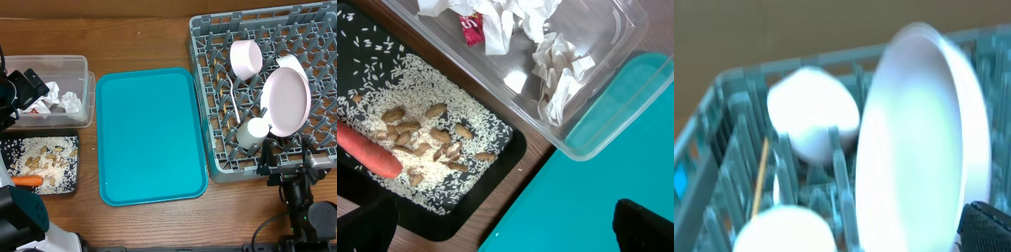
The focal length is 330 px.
Is the thin wooden stick @ (758, 176) on the gripper's right or left side?
Answer:
left
How far is it, along the gripper's heading, from the fingertips to the thin wooden stick @ (758, 176)? Report lengths in cm.
Answer:
about 27.1 cm
